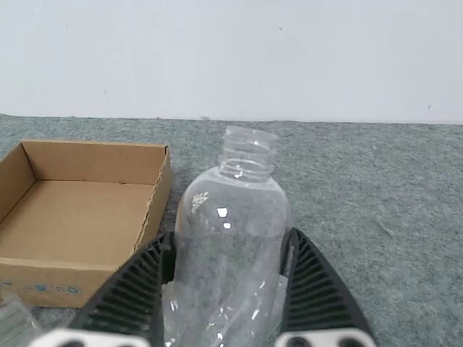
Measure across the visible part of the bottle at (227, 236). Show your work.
Actual size: about 4.0 cm
Edges: (175, 234), (281, 239)
Apparent size = sqrt((281 - 175)^2 + (239 - 234)^2) = 106 px
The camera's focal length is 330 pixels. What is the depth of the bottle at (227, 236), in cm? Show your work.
Distance = focal length * actual size / apparent size = 330 * 4.0 / 106 = 12.5 cm
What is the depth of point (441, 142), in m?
0.464
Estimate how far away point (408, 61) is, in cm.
44.6
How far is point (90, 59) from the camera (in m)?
0.443
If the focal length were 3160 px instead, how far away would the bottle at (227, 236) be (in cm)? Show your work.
Distance = focal length * actual size / apparent size = 3160 * 4.0 / 106 = 119.2 cm
